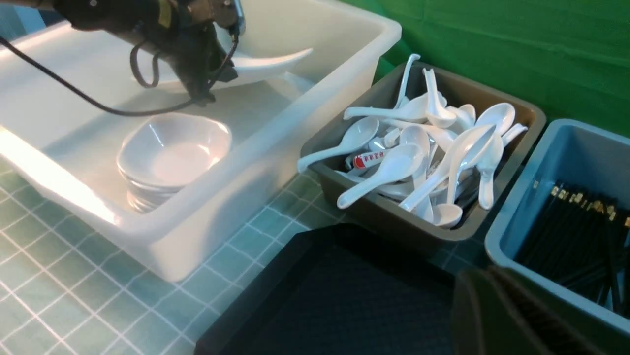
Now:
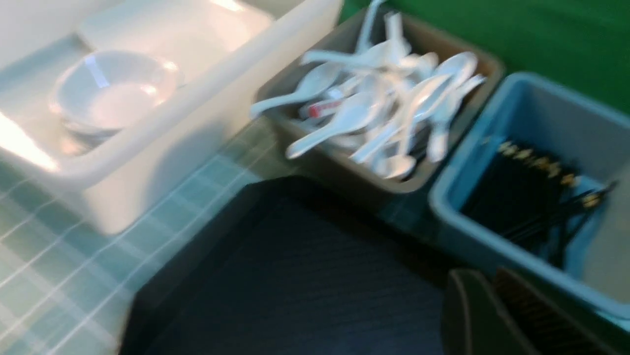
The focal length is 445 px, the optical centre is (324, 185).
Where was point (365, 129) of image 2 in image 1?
[410, 178]
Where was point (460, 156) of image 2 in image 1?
[511, 201]
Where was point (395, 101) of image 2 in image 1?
[439, 151]
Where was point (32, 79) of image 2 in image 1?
[100, 141]
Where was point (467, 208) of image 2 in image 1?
[522, 255]
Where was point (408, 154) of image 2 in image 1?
[455, 201]
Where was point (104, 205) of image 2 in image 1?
[166, 257]
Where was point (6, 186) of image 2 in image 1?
[76, 238]
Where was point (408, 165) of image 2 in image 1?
[457, 213]
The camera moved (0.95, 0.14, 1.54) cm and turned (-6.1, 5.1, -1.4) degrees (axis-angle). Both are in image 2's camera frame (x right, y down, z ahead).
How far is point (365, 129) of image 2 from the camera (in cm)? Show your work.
In image 1: (410, 178)
Lens distortion: small
With the camera's turn undone = (410, 178) rotated by (6.1, -5.1, 1.4) degrees = (371, 132)
Shift in x = 371 - 365 = 6 px, too small to triangulate
Depth by eye ≈ 54.7 cm
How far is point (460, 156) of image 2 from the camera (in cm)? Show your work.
In image 1: (511, 201)
Lens distortion: small
With the camera's turn undone = (511, 201) rotated by (6.1, -5.1, 1.4) degrees = (466, 158)
Shift in x = 466 - 460 = 6 px, too small to triangulate
Depth by eye ≈ 51.1 cm
